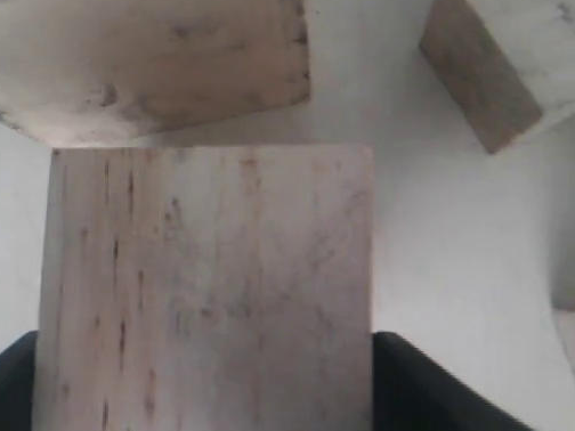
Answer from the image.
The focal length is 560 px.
Along the gripper's own axes, the mid-sized cube @ (205, 318) is offset from the fingertips by 2 mm to the left, 24 mm up and 19 mm back.
The gripper's remaining advance to be level with the small cube @ (508, 46) is 14 mm.
Taken left-right from the claw, the small cube @ (508, 46) is located 57 mm to the right.
Measured in the wrist cam image, the small cube @ (508, 46)'s vertical distance from the end effector's aim line is 66 mm up.
